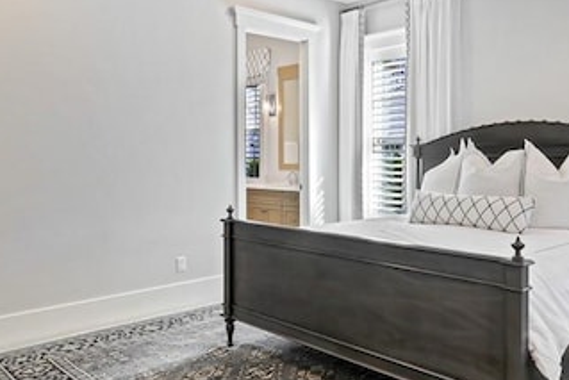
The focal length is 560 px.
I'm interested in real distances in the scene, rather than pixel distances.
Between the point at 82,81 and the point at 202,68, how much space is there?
1.02 m

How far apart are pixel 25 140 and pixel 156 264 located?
1.35 m

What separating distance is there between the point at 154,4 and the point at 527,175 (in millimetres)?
3145

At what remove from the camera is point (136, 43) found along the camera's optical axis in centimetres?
444

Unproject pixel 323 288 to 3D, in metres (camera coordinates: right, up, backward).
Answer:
(0.22, -0.53, -3.03)

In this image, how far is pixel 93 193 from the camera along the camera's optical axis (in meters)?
4.27

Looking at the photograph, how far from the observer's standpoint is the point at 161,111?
4606mm

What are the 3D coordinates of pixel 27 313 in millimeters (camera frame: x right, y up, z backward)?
(-1713, -822, -3997)

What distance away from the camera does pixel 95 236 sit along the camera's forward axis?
428 centimetres

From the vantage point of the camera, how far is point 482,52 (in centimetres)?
458

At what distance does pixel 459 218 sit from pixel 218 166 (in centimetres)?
222

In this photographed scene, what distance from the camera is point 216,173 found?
4963 mm

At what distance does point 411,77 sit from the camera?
5084 millimetres

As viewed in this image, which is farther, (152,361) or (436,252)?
(152,361)

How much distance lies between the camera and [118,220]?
4.40 metres

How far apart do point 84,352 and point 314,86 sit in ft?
11.0

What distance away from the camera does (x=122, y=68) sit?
172 inches

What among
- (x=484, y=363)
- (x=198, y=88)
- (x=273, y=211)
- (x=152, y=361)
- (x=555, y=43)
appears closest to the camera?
(x=484, y=363)

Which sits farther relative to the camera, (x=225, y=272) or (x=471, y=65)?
(x=471, y=65)

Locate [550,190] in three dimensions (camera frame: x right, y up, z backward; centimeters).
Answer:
(174, 0, -350)

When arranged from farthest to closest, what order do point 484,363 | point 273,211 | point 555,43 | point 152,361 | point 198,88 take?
1. point 273,211
2. point 198,88
3. point 555,43
4. point 152,361
5. point 484,363

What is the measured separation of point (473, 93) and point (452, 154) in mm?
589

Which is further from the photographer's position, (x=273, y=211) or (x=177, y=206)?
(x=273, y=211)
